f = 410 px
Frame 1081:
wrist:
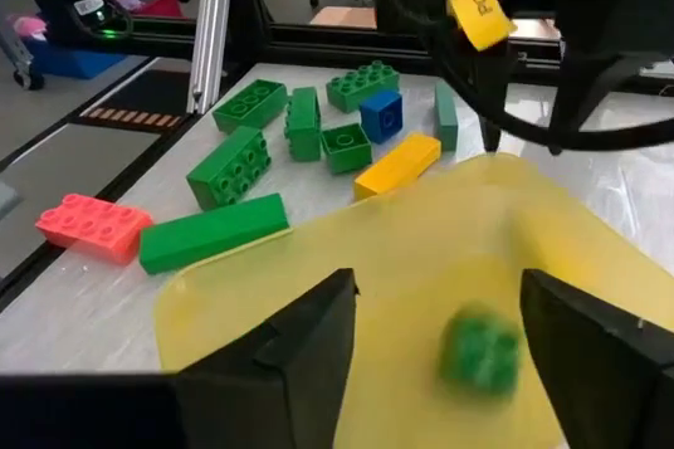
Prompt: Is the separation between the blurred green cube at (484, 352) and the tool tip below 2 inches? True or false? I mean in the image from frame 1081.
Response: false

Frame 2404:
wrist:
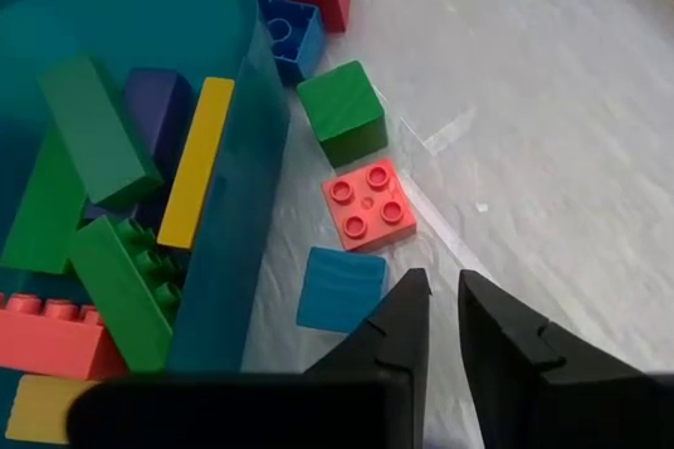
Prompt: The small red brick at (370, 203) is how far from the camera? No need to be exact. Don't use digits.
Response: seven inches

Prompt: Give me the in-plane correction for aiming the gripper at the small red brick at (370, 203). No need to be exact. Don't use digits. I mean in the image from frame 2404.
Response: one inch left; zero inches up

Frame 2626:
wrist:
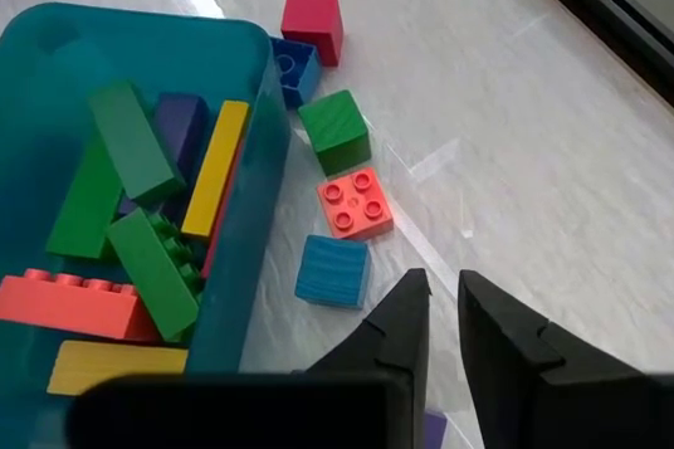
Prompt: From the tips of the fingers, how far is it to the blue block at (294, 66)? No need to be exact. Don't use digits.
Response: seven inches

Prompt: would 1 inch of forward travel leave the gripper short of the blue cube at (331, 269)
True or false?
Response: true

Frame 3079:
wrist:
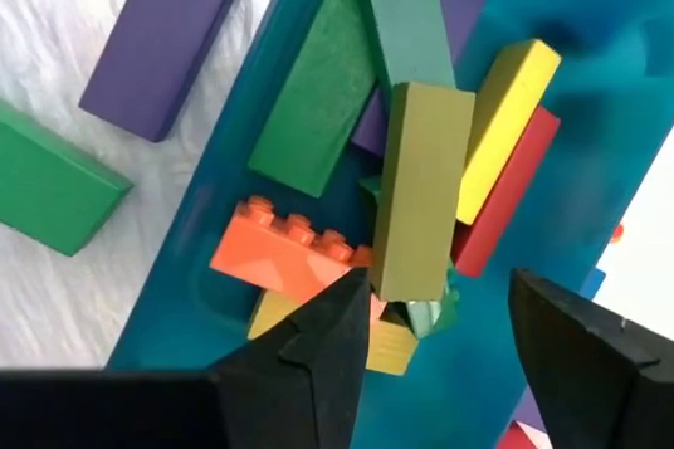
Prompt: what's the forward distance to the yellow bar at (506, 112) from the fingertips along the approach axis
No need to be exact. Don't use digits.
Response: three inches

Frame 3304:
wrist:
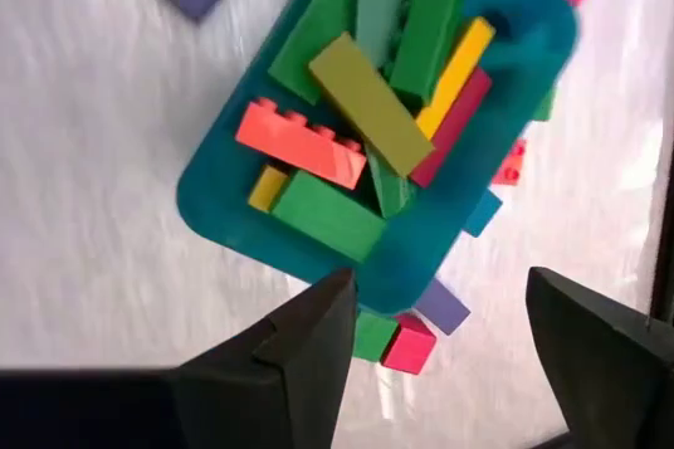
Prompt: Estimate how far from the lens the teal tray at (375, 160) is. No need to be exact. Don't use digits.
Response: nine inches

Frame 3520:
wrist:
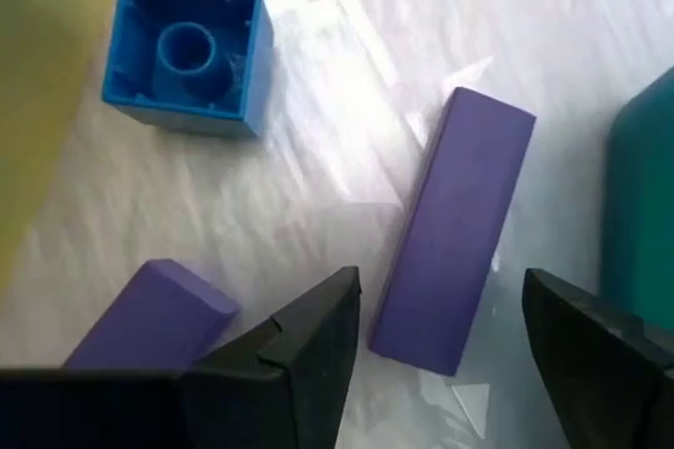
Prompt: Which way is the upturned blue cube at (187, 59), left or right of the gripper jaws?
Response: left

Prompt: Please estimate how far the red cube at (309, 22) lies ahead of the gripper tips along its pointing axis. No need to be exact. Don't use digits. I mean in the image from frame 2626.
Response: seven inches

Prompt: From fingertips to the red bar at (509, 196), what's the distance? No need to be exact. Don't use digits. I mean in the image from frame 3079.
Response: three inches

